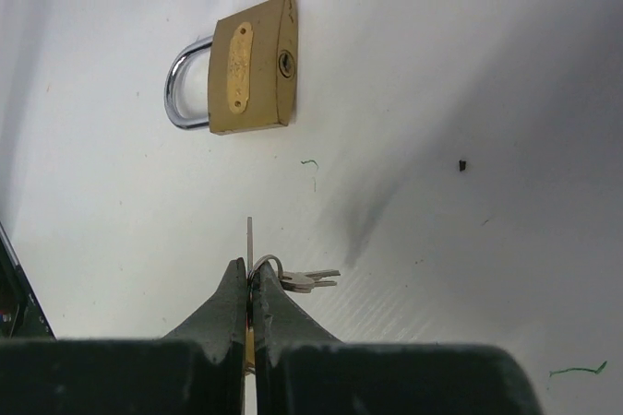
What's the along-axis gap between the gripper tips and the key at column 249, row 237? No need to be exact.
2 inches
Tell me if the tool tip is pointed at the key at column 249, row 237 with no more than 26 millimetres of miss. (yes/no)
no
